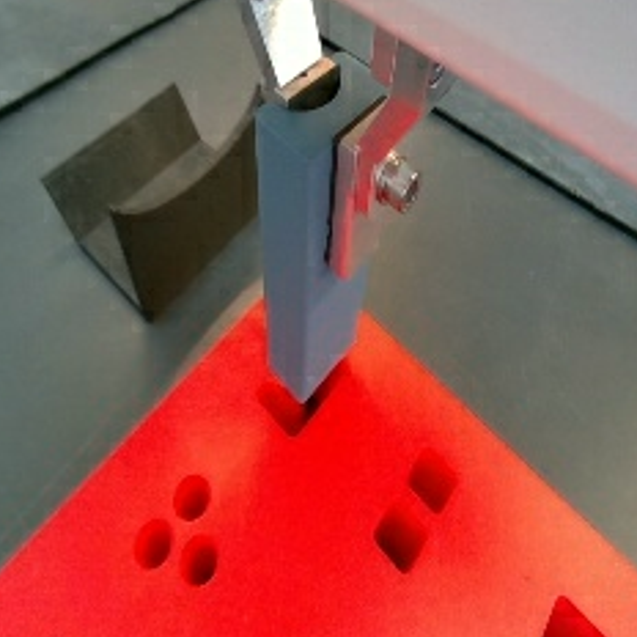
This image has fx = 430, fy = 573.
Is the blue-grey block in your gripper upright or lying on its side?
The block is upright.
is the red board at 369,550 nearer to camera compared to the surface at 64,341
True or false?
True
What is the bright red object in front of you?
A board with holes
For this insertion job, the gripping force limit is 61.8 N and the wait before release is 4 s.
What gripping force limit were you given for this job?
61.8 N
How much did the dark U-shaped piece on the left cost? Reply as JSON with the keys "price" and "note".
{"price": null, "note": "The price can't be told from the photo."}
